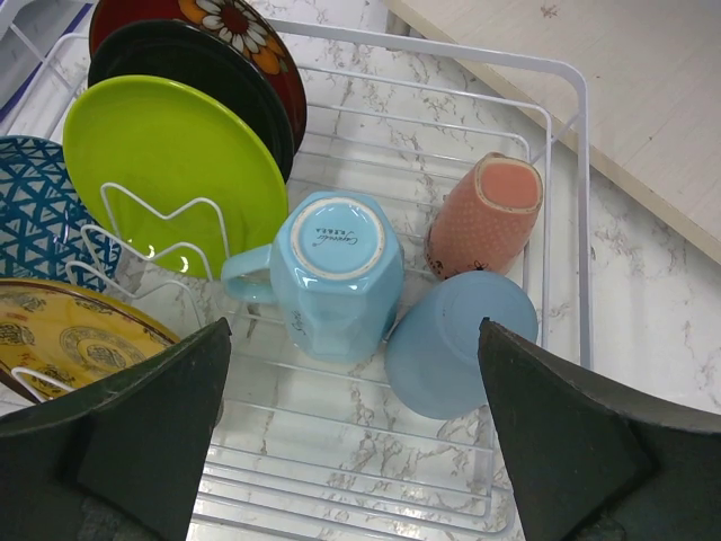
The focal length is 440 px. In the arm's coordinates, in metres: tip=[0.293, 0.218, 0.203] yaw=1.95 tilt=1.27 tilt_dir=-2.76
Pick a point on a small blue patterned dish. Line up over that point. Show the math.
Small blue patterned dish: at (43, 214)
Going straight down, the gripper lands at: (355, 401)
Gap right in the picture ≈ -0.205 m
Gap up in the picture ≈ 0.109 m
Picture right, in the arm's axes = (cos(yaw), sin(yaw)) = (cos(1.95), sin(1.95)) = (-0.370, 0.929)
Picture up, in the arm's axes = (-sin(yaw), cos(yaw)) = (-0.929, -0.370)
Move = gap right × picture right + gap up × picture up = -0.205 × (-0.370, 0.929) + 0.109 × (-0.929, -0.370) = (-0.025, -0.231) m
Goal = tip + move = (0.293, 0.218) + (-0.025, -0.231) = (0.268, -0.013) m
Length of the move = √((-0.025)² + (-0.231)²) = 0.232 m
Lined up to begin with (within 0.02 m)? 0.232 ≥ 0.02, so no
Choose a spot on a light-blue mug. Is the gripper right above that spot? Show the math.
Light-blue mug: at (334, 258)
Going straight down, the gripper lands at: (355, 401)
Gap right in the picture ≈ -0.009 m
Gap up in the picture ≈ 0.052 m
Picture right, in the arm's axes = (cos(yaw), sin(yaw)) = (cos(1.95), sin(1.95)) = (-0.370, 0.929)
Picture up, in the arm's axes = (-sin(yaw), cos(yaw)) = (-0.929, -0.370)
Move = gap right × picture right + gap up × picture up = -0.009 × (-0.370, 0.929) + 0.052 × (-0.929, -0.370) = (-0.045, -0.028) m
Goal = tip + move = (0.293, 0.218) + (-0.045, -0.028) = (0.248, 0.190) m
Length of the move = √((-0.045)² + (-0.028)²) = 0.053 m
Lined up (within 0.02 m)? 0.053 ≥ 0.02, so no
